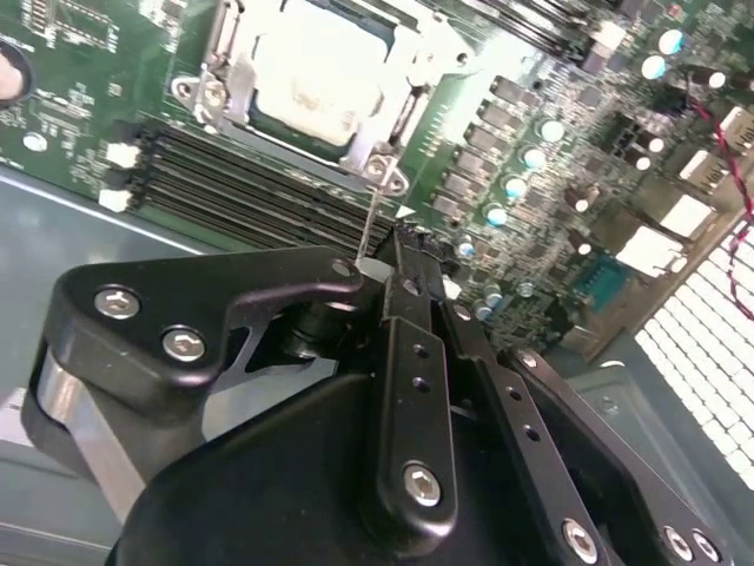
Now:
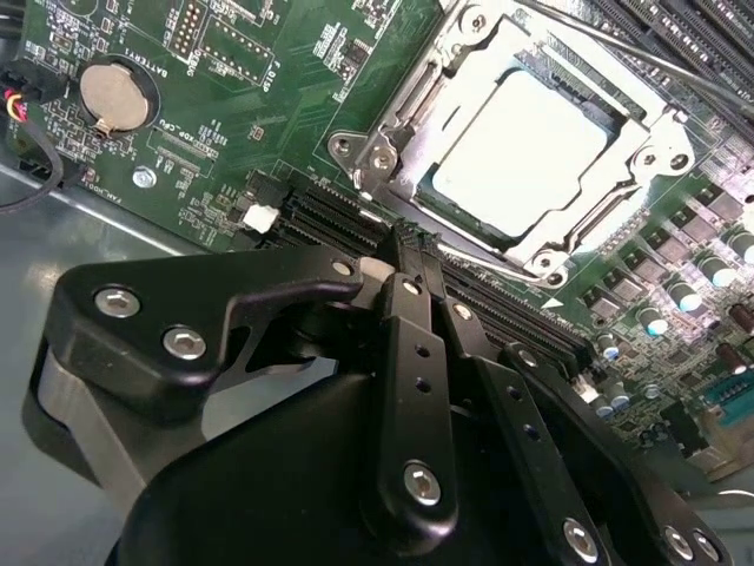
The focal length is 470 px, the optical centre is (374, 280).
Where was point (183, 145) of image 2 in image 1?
[60, 109]
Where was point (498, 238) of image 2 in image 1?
[329, 150]
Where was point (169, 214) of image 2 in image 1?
[63, 173]
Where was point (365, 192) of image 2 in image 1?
[209, 126]
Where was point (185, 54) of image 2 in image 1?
[43, 30]
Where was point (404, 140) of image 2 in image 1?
[225, 74]
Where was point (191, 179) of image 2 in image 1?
[74, 139]
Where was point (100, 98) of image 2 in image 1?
out of view
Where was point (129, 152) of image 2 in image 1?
[19, 122]
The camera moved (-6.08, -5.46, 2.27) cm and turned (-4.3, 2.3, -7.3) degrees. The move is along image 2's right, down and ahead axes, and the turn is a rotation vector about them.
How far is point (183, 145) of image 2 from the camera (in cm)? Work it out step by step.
Match in image 1: (60, 109)
Lens distortion: small
Without the rotation = (60, 109) rotated by (4.3, -2.3, 7.3) degrees = (49, 20)
Disparity in x = 49 - 183 = -134 px
Pixels from centre = 49 - 374 = -325 px
Depth = (focal length × move right - pixels from centre × move ahead) / disparity = (470 × (-6.08) - (-325) × 2.27) / (-134) = (-2857.6 - (-737.75)) / (-134) = -2119.85 / (-134) = 15.8 cm
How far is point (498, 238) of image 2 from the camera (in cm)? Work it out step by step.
Match in image 1: (329, 150)
Lens distortion: small
Without the rotation = (329, 150) rotated by (4.3, -2.3, 7.3) degrees = (328, 105)
Disparity in x = 328 - 498 = -170 px
Pixels from centre = 328 - 374 = -46 px
Depth = (focal length × move right - pixels from centre × move ahead) / disparity = (470 × (-6.08) - (-46) × 2.27) / (-170) = (-2857.6 - (-104.42)) / (-170) = -2753.18 / (-170) = 16.2 cm
